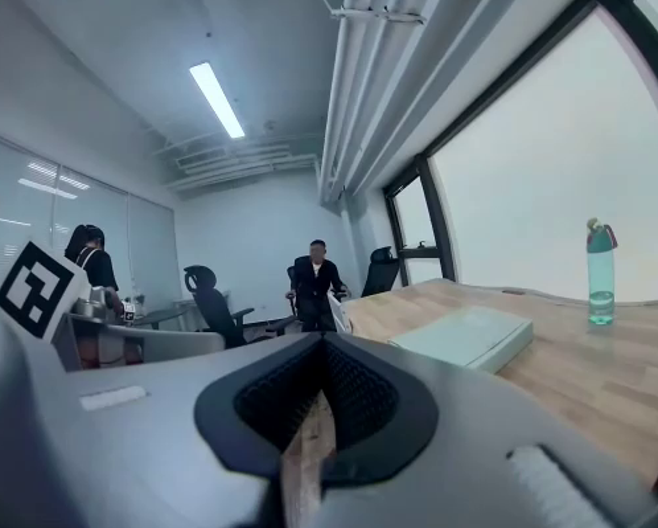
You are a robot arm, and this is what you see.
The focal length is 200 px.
Give the depth of the folder relative to the camera. (in millimeters) No need to be exact. Reply in plain English.

It's about 442 millimeters away.

Taking depth into account, what's the distance between the point at (206,250) and the point at (496,195)? (in millimeters) No need to be exact. Reply in plain English.

Around 3867 millimeters.

